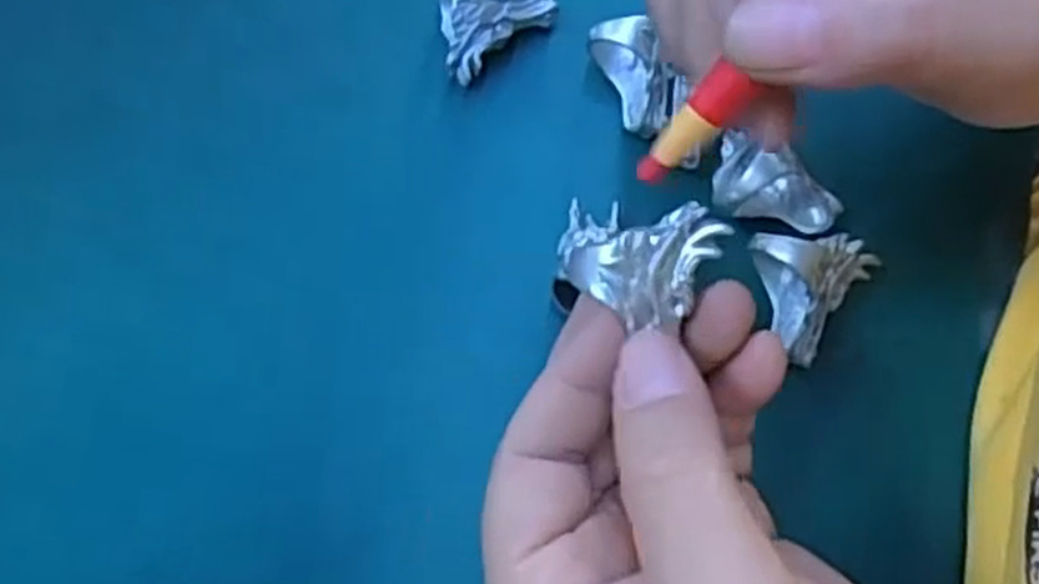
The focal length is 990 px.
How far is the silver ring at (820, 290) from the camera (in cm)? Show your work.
Edge pixels: (807, 239), (807, 368)
Physical size: about 3.7 cm
Apparent size = 368 - 239 = 129 px
Distance = focal length * physical size / apparent size = 990 * 3.7 / 129 = 28.4 cm
